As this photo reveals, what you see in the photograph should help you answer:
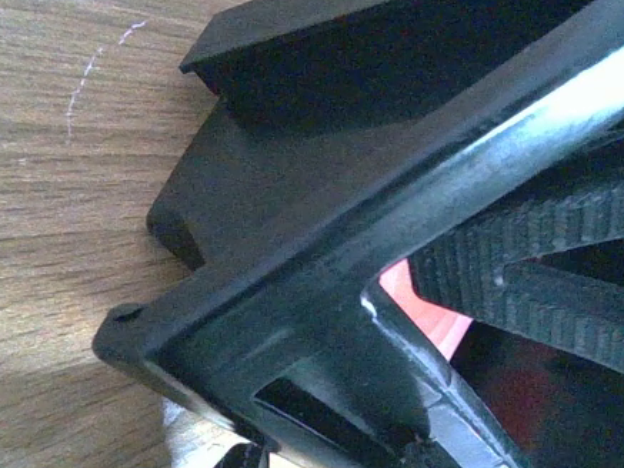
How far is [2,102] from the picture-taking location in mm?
77

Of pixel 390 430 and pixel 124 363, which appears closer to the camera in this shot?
pixel 124 363

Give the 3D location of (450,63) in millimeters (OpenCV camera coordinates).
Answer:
(17, -21, 70)

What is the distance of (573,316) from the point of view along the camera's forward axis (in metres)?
0.083

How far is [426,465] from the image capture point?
79 mm

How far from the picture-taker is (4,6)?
0.256ft

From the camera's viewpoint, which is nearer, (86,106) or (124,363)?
(124,363)

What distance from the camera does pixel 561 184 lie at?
7.3cm

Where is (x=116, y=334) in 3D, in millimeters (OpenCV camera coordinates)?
(-21, 11, 62)

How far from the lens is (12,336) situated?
76mm

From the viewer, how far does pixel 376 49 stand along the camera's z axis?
80 millimetres

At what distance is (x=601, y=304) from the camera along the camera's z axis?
8.5 cm

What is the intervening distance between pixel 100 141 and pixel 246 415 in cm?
4.8

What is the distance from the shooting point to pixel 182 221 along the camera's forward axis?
8.5 cm

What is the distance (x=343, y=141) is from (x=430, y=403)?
3.9 centimetres

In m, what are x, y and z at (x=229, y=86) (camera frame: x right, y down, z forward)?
(-0.014, -0.026, 0.100)

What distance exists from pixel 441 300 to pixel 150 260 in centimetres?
4.9

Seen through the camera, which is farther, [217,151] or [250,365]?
[217,151]

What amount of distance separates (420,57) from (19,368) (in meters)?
0.068

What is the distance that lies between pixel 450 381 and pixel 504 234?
0.073ft

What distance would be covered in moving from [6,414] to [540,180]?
7.9 cm
